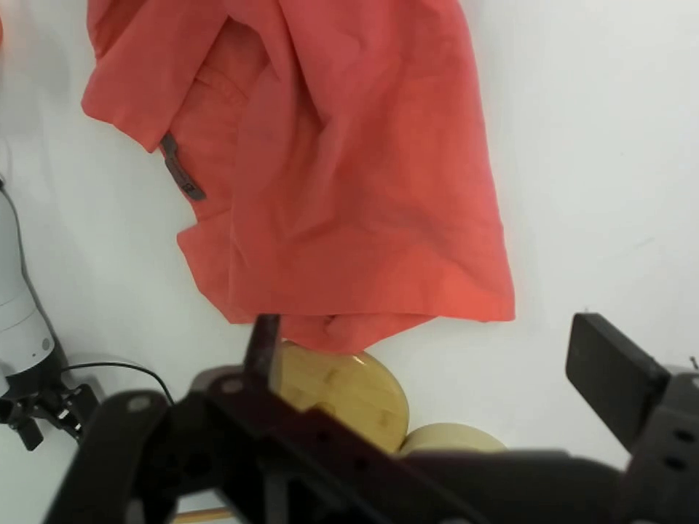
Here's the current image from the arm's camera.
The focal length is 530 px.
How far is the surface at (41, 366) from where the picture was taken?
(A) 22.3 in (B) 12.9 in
A
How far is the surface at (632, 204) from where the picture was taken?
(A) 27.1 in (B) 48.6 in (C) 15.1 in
C
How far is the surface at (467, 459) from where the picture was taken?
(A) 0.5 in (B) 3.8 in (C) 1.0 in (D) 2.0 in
B
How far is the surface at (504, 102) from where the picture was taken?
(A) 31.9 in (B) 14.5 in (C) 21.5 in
B
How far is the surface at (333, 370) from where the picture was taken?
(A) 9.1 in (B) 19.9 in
B
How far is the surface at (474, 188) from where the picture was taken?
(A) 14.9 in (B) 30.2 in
A
